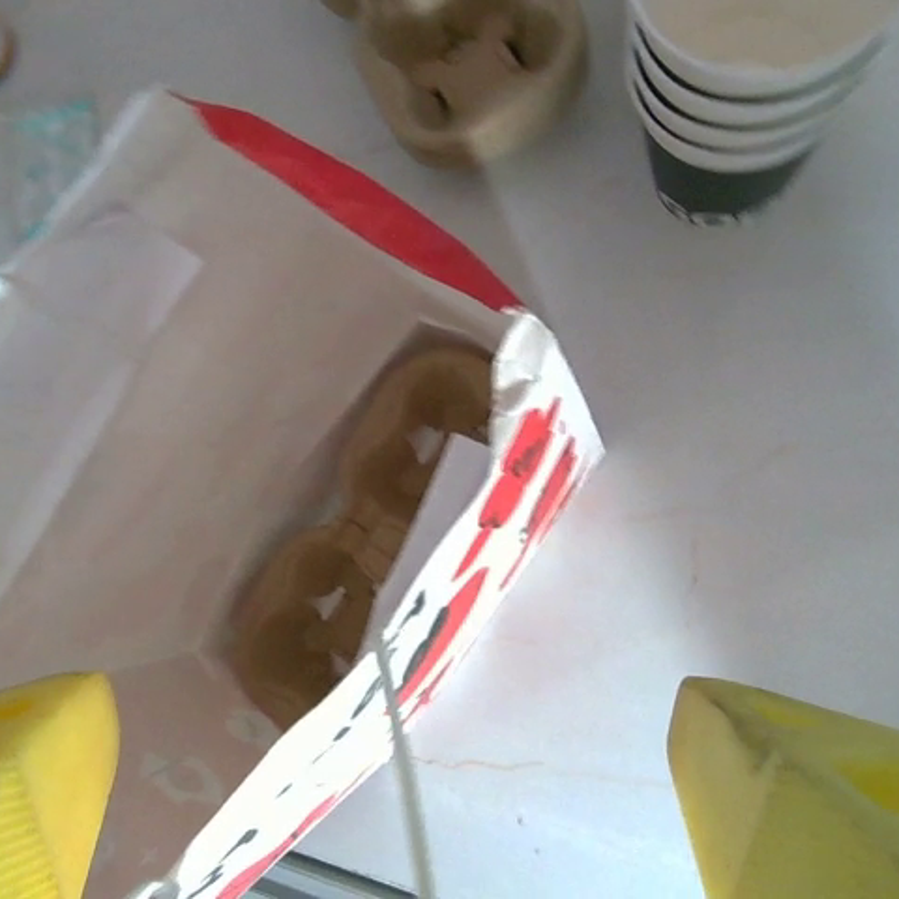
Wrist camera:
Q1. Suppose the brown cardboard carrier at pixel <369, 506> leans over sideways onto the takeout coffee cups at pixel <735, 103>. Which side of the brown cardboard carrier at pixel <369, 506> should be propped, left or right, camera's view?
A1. Right

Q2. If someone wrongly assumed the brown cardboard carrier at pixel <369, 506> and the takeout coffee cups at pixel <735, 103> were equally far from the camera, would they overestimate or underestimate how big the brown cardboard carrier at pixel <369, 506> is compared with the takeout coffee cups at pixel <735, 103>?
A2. Underestimate

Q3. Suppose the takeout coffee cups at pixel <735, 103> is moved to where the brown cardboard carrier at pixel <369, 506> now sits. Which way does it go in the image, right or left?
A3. Left

